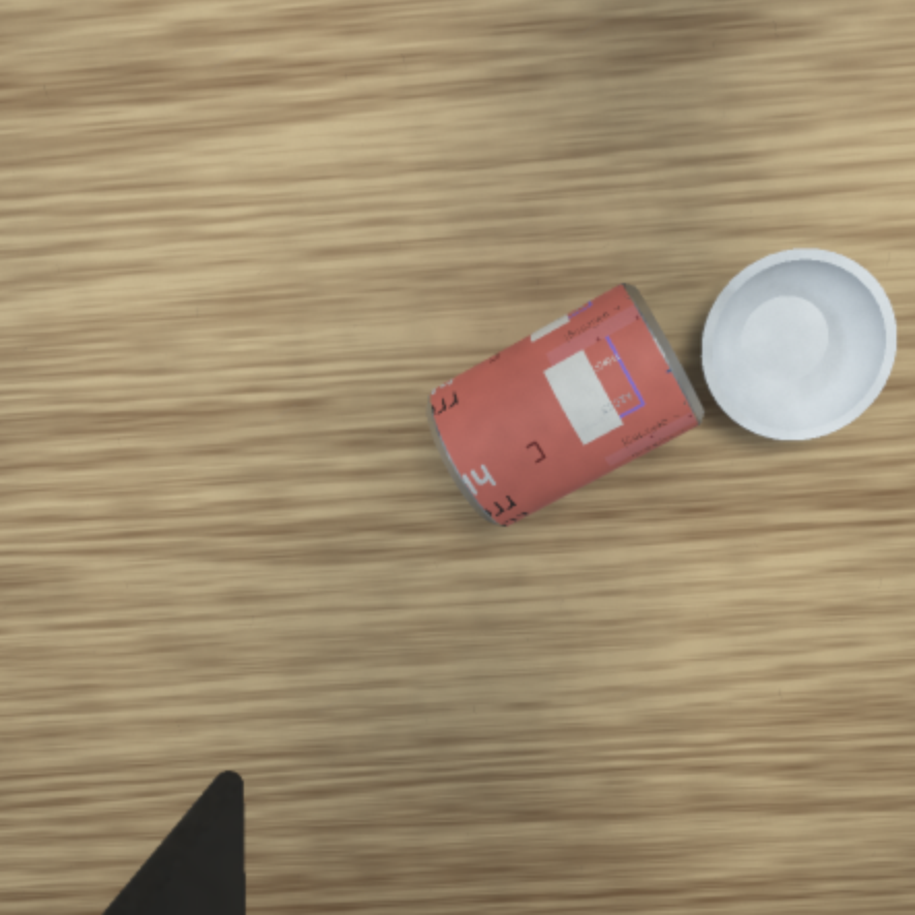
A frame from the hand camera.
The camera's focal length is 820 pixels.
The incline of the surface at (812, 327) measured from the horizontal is 0°.
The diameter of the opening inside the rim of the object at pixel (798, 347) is 3.2 in.
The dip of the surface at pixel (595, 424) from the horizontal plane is 9°.
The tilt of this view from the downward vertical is 18°.
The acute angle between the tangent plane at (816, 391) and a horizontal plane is 48°.
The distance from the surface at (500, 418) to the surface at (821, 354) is 6.7 in.
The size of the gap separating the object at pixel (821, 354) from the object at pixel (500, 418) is 0.3 in.
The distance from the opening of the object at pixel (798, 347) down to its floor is 1.0 in.
